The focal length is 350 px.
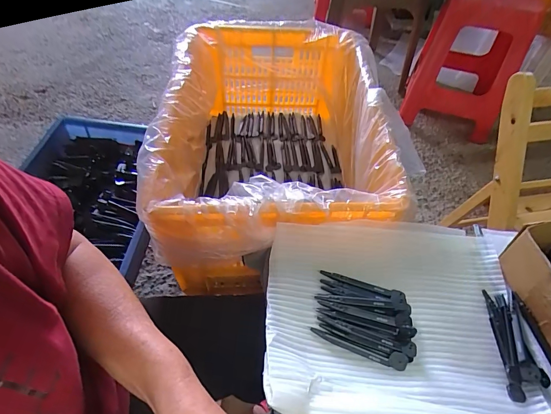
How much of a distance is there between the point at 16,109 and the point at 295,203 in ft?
4.149

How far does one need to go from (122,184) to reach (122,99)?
0.751m

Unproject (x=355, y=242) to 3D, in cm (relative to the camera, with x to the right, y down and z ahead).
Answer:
(9.9, 4.3, 43.2)

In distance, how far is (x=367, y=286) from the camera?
39.9 centimetres

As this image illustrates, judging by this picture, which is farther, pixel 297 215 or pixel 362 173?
pixel 362 173

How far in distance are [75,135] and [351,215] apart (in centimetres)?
63.6

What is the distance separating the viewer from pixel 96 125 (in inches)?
30.38

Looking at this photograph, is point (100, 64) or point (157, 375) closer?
point (157, 375)

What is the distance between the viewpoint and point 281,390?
296 mm

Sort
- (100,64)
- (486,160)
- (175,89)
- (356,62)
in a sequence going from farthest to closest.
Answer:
(100,64) > (486,160) > (356,62) > (175,89)

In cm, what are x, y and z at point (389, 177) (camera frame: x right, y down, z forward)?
(15.6, -4.0, 48.0)

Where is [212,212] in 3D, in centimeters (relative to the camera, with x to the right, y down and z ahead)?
(-7.6, 0.6, 42.7)

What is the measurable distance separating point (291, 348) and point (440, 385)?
0.147 m

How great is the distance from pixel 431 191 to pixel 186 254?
0.973 metres

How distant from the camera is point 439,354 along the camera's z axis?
36.2 cm

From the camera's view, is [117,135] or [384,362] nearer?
[384,362]

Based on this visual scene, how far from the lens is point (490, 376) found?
0.348 m

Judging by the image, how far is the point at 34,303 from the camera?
0.231 m

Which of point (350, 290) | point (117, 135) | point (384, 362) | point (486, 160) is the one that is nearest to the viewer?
point (384, 362)

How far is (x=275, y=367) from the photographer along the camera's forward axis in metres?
0.318

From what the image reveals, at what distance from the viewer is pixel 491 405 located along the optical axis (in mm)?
326

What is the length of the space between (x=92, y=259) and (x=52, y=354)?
0.351 ft

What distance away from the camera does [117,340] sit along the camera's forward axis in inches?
11.46
